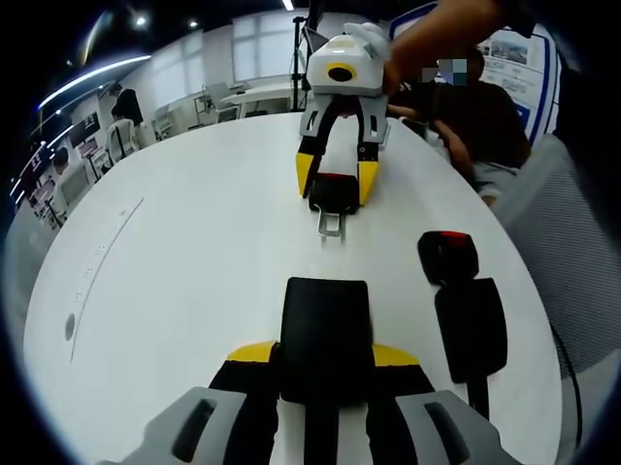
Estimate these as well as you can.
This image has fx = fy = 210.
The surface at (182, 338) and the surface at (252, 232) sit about 12.0 cm from each other.
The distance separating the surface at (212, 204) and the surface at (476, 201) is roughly 37.3 cm.
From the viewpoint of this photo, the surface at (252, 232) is 19.4 cm away.
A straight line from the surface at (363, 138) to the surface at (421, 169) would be 15.4 cm long.
